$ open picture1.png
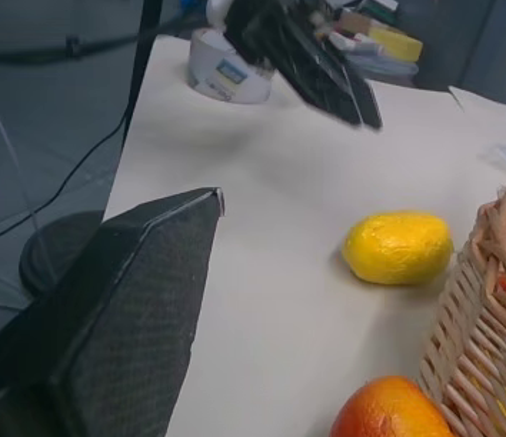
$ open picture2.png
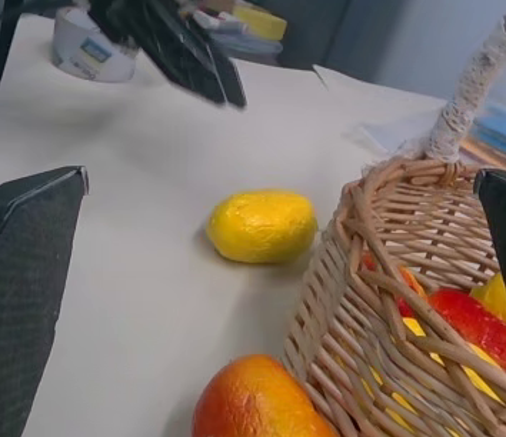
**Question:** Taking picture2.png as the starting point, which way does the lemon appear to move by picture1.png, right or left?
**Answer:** Right.

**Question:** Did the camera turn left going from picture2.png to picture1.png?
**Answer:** Yes.

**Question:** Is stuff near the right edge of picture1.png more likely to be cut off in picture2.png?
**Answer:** No.

